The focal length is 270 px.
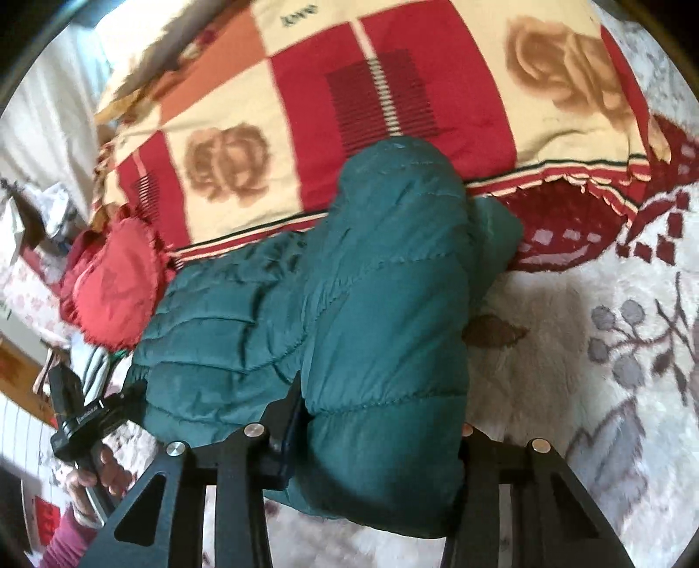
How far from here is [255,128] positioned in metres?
0.313

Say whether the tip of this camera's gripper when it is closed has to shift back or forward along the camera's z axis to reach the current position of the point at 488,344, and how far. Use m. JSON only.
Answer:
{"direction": "forward", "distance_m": 0.046}

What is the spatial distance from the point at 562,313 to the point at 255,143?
423 millimetres

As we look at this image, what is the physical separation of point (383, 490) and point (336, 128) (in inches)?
13.93

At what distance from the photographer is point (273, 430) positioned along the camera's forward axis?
78mm

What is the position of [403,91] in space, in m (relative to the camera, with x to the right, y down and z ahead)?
(0.061, -0.253, 0.236)

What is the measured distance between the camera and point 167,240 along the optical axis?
466 millimetres

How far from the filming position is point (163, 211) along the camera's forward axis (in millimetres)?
439

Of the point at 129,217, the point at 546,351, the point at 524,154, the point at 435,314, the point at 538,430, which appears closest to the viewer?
the point at 435,314

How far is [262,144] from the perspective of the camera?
0.324m

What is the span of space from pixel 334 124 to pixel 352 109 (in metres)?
0.030

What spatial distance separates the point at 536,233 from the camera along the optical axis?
0.727ft

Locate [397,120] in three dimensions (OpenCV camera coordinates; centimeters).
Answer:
(5.3, -21.6, 25.5)

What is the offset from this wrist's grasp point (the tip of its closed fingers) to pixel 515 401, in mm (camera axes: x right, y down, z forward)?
(102, 23, 11)

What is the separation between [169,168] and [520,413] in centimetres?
62.5

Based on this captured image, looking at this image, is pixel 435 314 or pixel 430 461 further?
pixel 435 314

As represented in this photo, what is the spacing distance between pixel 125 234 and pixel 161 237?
4.73 inches

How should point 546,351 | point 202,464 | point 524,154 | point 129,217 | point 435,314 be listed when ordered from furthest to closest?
point 129,217 → point 524,154 → point 546,351 → point 435,314 → point 202,464

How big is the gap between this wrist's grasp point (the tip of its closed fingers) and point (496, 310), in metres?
0.132

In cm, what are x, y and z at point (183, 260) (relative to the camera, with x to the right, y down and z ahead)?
(-35.0, -9.9, 47.8)

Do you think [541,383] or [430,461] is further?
[541,383]

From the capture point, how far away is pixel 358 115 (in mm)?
268

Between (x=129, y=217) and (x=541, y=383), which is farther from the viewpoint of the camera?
(x=129, y=217)

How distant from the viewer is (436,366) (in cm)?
8.1

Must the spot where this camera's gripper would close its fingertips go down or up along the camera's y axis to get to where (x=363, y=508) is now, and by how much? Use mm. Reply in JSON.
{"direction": "down", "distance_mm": 24}

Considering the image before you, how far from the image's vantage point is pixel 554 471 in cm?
4.9

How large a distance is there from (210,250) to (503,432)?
503 millimetres
